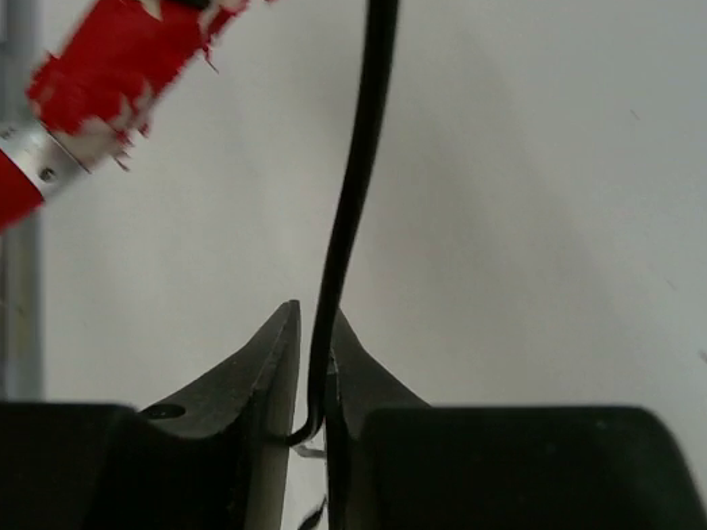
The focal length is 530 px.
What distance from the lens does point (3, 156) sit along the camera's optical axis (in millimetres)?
135

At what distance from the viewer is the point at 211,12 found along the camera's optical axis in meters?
0.13

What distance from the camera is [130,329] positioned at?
17.11 inches

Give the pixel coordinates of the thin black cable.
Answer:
(360, 169)

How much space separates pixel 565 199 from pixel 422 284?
0.449 feet

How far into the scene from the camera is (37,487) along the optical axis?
3.2 centimetres

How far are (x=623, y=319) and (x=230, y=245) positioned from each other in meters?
0.31

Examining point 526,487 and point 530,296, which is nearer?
point 526,487

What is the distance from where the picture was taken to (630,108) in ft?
1.51

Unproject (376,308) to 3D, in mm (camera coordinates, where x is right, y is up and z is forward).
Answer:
(18, -34, 415)

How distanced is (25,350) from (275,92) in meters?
0.33

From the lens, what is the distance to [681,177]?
42.8 cm

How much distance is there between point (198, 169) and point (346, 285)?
19.0 centimetres

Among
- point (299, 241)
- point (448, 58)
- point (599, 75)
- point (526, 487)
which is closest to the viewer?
point (526, 487)

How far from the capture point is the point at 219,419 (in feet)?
0.23

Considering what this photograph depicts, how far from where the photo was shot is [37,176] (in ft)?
0.45

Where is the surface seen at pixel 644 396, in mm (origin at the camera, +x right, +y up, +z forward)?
(197, -89, 365)

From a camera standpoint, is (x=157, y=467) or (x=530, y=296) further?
(x=530, y=296)
